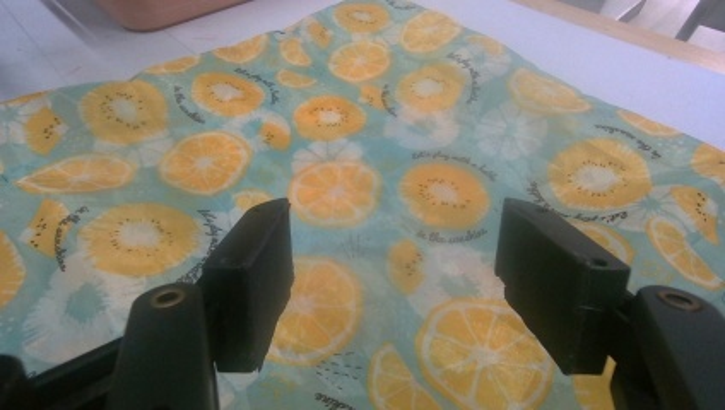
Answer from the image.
Let me know the depth of the spot at pixel (327, 263). Measure in mm. Just the number.
Answer:
171
Let me know the depth of the spot at pixel (559, 332). Measure in mm. Just the number.
Answer:
75
Let me know the depth of the spot at pixel (532, 322). Measure in mm. Just the number.
Answer:
84
